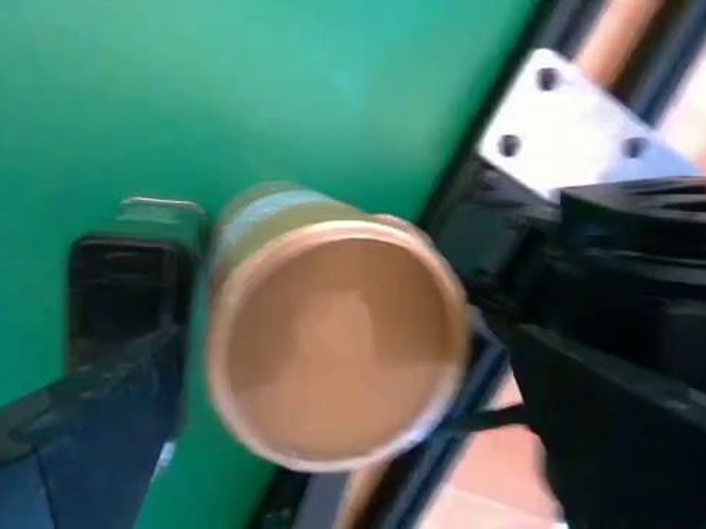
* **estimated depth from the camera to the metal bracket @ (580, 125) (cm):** 22
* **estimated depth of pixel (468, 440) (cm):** 26
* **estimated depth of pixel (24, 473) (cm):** 5
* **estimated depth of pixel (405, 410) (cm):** 12
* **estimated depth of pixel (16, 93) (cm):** 17
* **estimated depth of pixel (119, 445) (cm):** 7
